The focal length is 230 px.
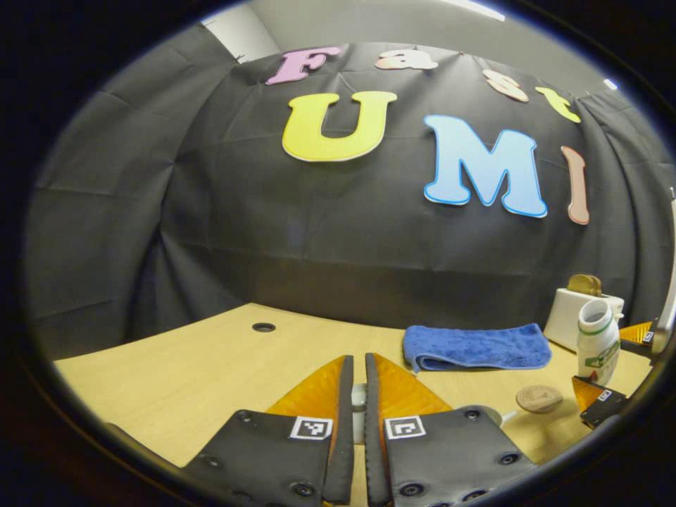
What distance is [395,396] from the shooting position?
0.081 m

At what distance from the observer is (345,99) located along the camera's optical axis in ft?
2.067

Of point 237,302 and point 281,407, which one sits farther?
point 237,302

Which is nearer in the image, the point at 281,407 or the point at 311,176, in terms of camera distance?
the point at 281,407

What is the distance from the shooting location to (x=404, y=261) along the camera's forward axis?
588 millimetres

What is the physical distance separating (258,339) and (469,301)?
1.827 ft

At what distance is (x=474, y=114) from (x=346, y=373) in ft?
2.778

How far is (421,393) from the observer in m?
0.081

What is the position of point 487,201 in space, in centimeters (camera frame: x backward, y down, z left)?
(-51.4, -16.7, -40.6)

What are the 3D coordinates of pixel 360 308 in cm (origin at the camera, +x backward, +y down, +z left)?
(-63.0, 17.6, -6.1)

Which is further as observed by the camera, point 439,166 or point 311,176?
point 311,176

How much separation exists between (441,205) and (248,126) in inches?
27.45

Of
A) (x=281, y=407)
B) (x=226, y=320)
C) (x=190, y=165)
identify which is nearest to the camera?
(x=281, y=407)

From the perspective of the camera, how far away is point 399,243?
0.589 m

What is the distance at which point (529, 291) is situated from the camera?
1.610 ft

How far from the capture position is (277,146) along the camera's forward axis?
24.95 inches

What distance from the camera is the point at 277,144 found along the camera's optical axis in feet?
2.079

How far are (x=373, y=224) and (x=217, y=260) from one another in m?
0.520

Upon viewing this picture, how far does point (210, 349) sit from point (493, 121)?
1043 millimetres

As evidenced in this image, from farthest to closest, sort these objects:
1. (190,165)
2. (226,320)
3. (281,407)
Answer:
(190,165)
(226,320)
(281,407)

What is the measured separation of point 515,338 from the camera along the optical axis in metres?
0.398

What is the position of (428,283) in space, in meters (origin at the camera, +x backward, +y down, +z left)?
(-0.576, 0.091, -0.242)

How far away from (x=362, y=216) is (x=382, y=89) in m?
0.566
